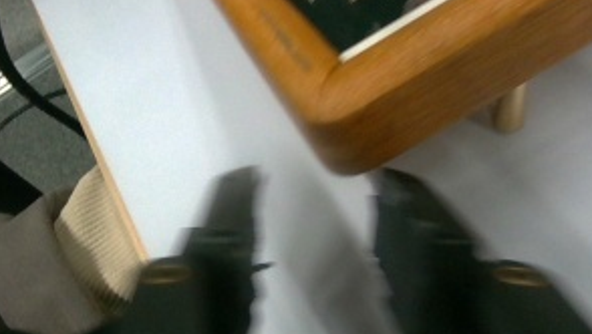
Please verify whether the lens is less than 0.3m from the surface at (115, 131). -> Yes
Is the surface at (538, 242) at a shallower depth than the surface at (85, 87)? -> Yes
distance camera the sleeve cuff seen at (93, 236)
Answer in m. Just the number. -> 0.213
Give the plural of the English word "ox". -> Oxen.
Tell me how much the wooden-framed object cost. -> Can't tell from the photo.
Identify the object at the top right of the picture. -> It is an orange-brown wooden frame with a rounded corner.
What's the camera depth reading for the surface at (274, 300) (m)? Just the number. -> 0.126
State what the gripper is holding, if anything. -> Nothing.
